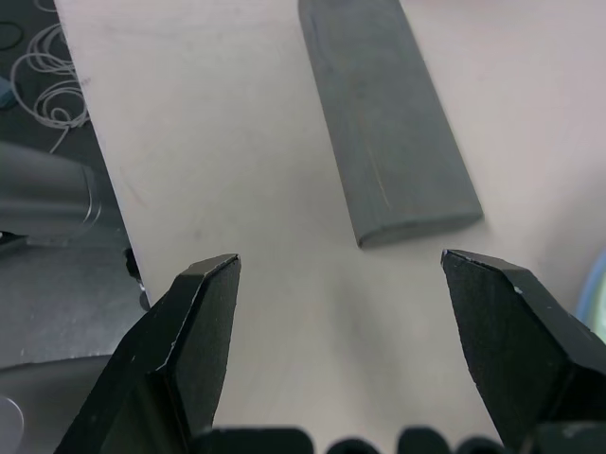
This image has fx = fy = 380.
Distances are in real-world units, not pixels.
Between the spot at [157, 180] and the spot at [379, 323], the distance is 128 mm.
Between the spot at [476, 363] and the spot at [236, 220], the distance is 127 mm.
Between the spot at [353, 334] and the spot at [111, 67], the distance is 194 mm.
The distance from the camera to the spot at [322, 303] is 171 mm.
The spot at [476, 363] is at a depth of 83 mm.
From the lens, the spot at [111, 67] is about 207 mm away.
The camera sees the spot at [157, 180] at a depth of 187 mm.
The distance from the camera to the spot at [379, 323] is 169 mm.
